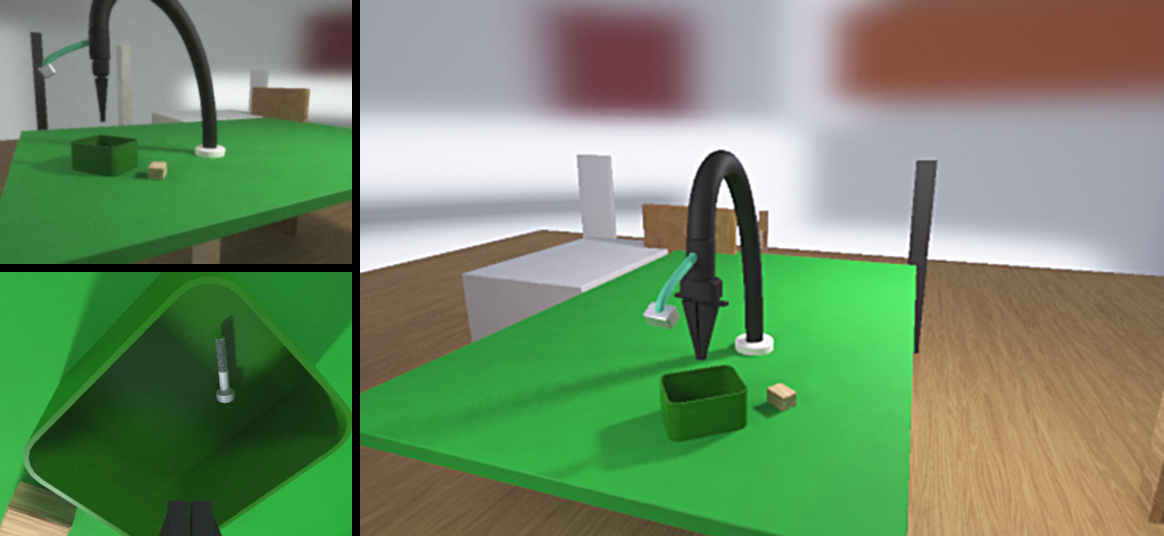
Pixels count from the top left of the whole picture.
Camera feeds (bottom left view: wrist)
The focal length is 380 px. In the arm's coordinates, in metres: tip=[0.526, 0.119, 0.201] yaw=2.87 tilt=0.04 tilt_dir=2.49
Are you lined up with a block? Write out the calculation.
Block: pixel (37, 513)
Spot straight below the gripper: (179, 379)
Offset right in the picture ≈ -0.099 m
Offset up in the picture ≈ -0.094 m
Picture right, in the arm's axes = (cos(yaw), sin(yaw)) = (cos(2.87), sin(2.87)) = (-0.963, 0.268)
Picture up, in the arm's axes = (-sin(yaw), cos(yaw)) = (-0.268, -0.963)
Move = offset right × picture right + offset up × picture up = -0.099 × (-0.963, 0.268) + (-0.094) × (-0.268, -0.963) = (0.121, 0.064) m
Target = tip + move = (0.526, 0.119) + (0.121, 0.064) = (0.647, 0.183) m
Distance to move = √(0.121² + 0.064²) = 0.137 m
Lined up (within 0.02 m)? 0.137 ≥ 0.02, so no
